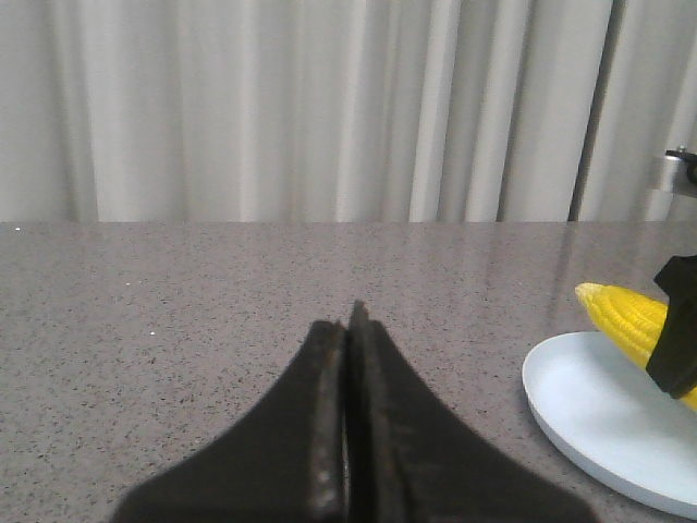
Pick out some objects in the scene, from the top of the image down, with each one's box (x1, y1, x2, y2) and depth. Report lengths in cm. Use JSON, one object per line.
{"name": "white curtain", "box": [0, 0, 697, 222], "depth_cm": 65.1}
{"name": "white plate", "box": [523, 332, 697, 519], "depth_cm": 38.7}

